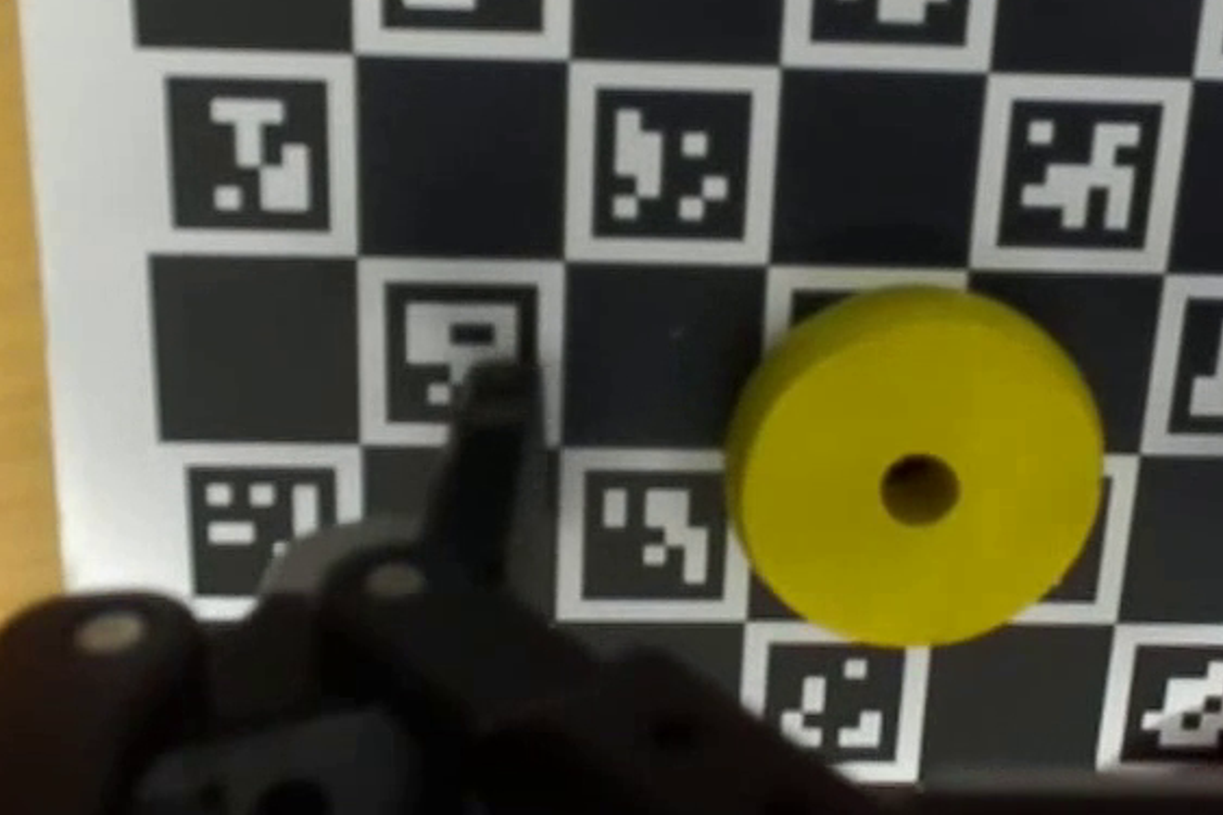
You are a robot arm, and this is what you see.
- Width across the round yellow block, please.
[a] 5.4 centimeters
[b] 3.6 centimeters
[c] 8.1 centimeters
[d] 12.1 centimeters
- b
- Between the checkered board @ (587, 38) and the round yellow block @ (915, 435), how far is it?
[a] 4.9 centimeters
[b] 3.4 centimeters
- a
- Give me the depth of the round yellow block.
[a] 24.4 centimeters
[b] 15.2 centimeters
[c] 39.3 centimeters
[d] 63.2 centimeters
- b
